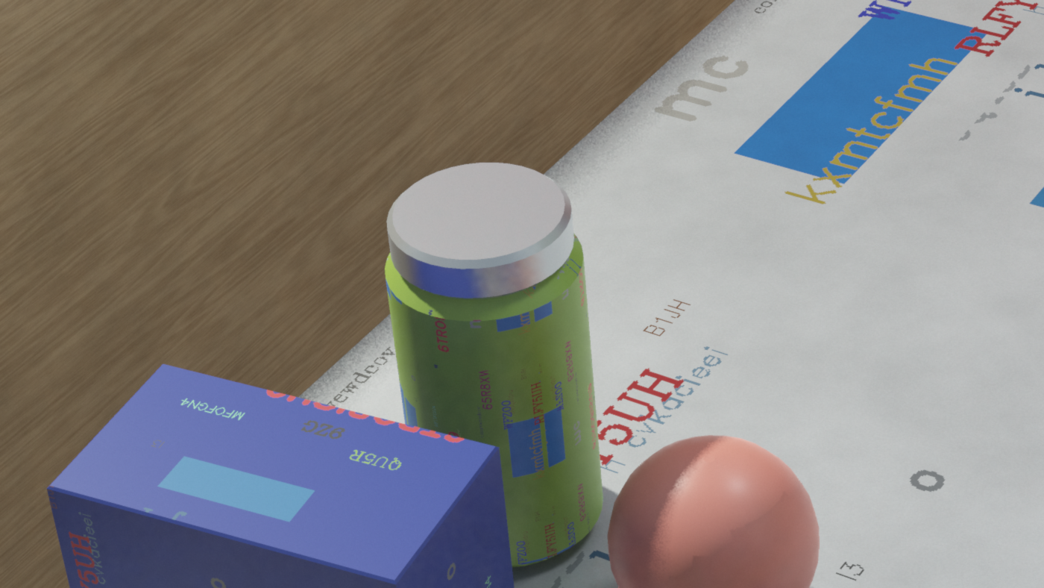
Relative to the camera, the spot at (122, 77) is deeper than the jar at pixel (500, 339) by 37.1 cm.
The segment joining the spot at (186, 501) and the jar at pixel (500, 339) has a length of 11.0 cm.
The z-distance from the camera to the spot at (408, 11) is 140.5 cm.
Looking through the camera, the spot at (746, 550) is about 83.6 cm away.
